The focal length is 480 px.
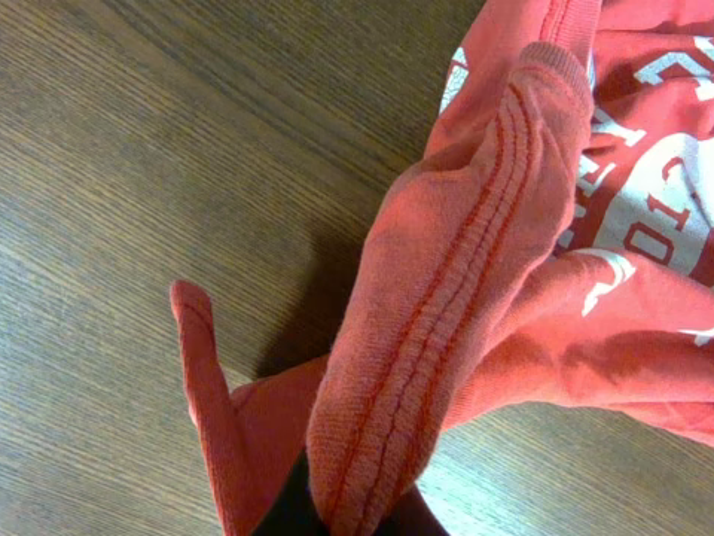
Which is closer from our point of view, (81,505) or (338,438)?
(338,438)

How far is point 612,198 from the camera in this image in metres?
0.23

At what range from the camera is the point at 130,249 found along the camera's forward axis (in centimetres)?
21.0

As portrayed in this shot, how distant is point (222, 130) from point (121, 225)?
0.198ft

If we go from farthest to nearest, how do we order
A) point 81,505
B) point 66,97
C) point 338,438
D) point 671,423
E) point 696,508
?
point 696,508, point 671,423, point 81,505, point 66,97, point 338,438

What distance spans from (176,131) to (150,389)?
0.382ft

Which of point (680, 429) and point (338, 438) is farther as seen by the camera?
point (680, 429)

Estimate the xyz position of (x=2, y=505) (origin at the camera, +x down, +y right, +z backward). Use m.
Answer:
(0.109, -0.163, -0.218)

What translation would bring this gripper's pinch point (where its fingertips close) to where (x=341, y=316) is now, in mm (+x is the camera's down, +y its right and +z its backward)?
(-11, -6, -134)

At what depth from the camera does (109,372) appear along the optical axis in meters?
0.22

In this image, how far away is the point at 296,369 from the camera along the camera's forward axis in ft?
0.71

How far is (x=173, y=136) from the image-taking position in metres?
0.21

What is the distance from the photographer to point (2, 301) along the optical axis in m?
0.20

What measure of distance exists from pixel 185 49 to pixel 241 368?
14.2 centimetres

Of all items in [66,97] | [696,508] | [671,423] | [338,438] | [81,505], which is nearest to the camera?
[338,438]

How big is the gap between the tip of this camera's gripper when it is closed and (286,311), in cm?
13.4

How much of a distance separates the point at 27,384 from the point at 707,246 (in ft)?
1.08

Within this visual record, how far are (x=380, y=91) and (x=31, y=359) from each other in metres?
0.20

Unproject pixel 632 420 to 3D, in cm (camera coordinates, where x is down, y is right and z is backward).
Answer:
(8.4, 15.2, -26.4)

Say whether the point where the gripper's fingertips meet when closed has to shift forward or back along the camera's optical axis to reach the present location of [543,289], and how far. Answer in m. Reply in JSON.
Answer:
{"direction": "forward", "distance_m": 0.103}

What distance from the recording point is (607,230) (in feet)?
0.75

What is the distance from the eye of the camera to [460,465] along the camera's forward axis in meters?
0.25

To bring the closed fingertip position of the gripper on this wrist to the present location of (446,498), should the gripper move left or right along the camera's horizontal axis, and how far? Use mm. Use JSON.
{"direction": "right", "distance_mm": 49}

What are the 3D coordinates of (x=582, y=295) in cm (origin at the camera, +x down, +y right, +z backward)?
(1.2, 10.0, -21.3)

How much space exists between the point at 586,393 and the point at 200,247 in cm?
19.2

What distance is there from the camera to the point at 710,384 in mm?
233
